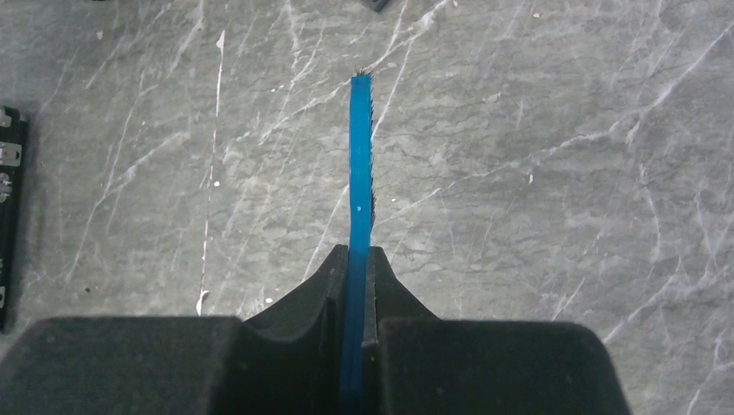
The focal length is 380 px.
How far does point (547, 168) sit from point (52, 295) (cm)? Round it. 60 centimetres.
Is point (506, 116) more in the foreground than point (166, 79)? Yep.
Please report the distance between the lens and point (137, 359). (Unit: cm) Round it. 3 centimetres.
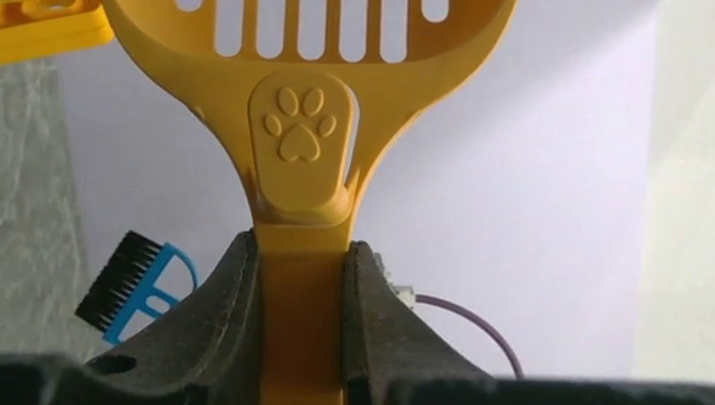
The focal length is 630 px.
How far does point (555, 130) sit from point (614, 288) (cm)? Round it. 28 centimetres.
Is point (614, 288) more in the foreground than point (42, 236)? Nope.
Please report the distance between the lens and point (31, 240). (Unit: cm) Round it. 73 centimetres.
